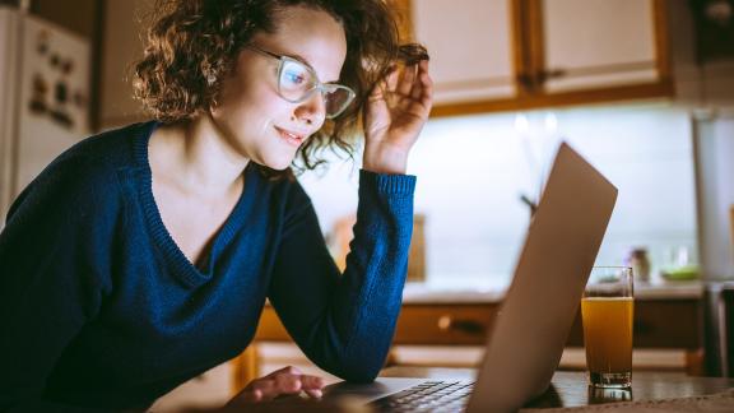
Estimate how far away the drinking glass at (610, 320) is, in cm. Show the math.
Edges: (607, 266), (607, 388)
Actual size ≈ 13.9 cm
Size in pixels = 388 - 266 = 122 px
Focal length ≈ 690 px
Distance from the camera = focal length · actual size / size in pixels = 690 · 13.9 / 122 = 78.6 cm
